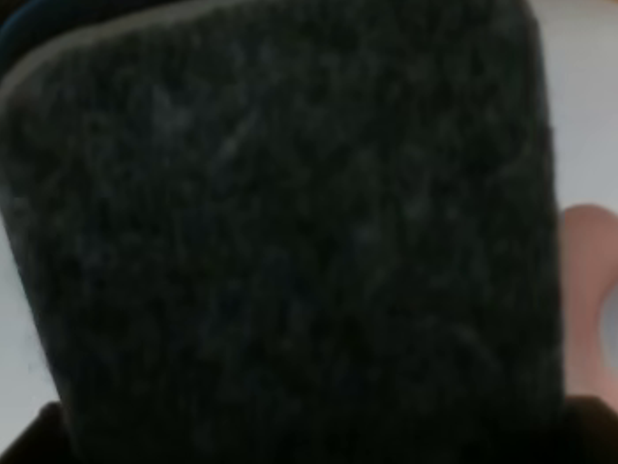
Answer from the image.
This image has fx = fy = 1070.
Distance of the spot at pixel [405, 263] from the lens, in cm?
9.2
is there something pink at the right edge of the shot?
Yes, there is.
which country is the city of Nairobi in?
Kenya
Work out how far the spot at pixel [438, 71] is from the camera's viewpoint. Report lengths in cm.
8.6
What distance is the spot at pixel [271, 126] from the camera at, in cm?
8.4
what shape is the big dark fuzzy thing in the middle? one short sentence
It's roughly rectangular with rounded top corners.
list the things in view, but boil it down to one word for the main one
Block
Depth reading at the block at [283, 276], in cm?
8.9
